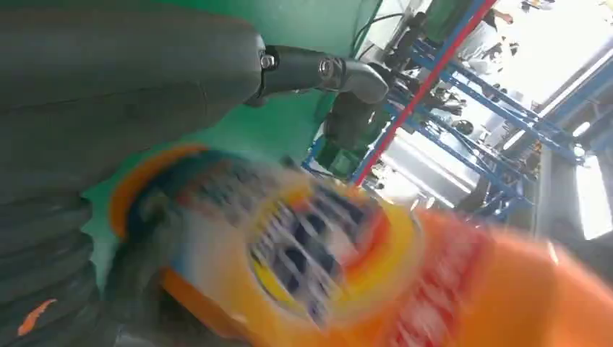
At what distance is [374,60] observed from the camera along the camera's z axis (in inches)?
38.38

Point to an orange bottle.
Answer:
(347,275)

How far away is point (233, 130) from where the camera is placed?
1.819ft
